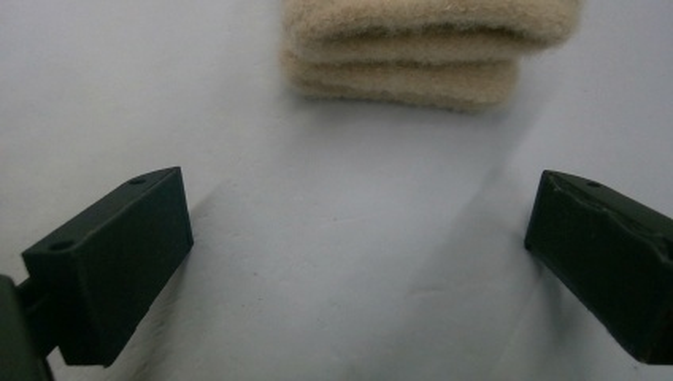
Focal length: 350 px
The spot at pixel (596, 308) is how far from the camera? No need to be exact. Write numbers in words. sixty-seven millimetres
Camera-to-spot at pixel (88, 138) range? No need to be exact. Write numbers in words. one hundred seven millimetres
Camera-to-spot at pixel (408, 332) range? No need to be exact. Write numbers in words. eighty-seven millimetres
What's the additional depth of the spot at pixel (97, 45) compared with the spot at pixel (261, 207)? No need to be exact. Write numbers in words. twenty-three millimetres
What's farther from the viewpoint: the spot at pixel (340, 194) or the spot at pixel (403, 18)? the spot at pixel (340, 194)
